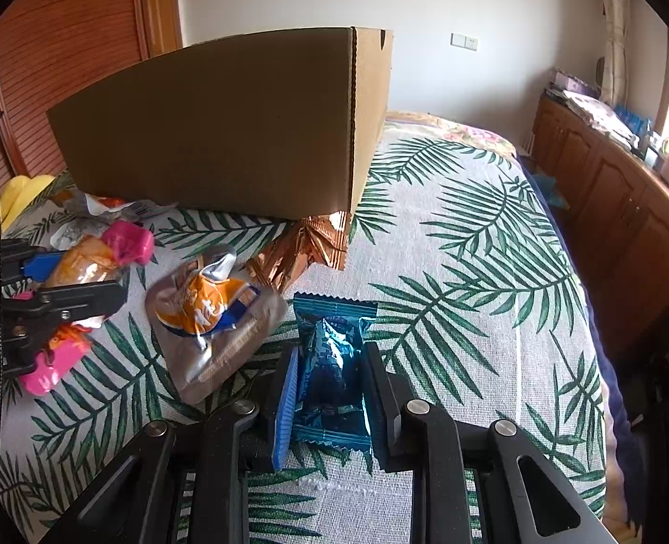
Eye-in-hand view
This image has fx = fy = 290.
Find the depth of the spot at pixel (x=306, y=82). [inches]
~4.6 inches
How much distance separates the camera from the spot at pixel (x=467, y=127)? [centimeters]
~102.6 centimeters
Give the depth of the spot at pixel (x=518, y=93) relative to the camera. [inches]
~53.3 inches
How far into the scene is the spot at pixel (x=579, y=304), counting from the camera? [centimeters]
~14.2 centimeters
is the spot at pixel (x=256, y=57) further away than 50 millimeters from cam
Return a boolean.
True
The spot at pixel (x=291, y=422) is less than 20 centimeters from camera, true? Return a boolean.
True
